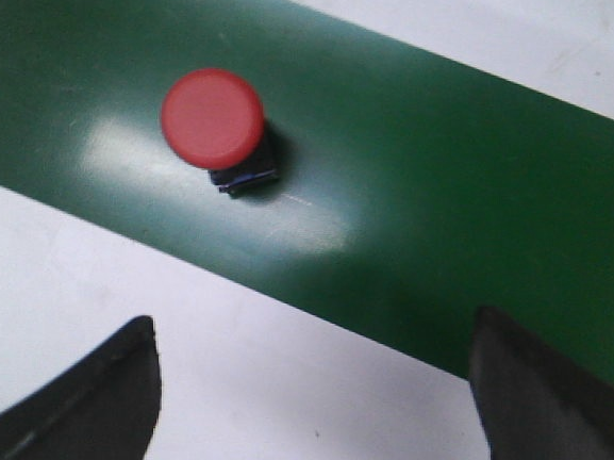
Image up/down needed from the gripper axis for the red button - up
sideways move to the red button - left 3.6 centimetres
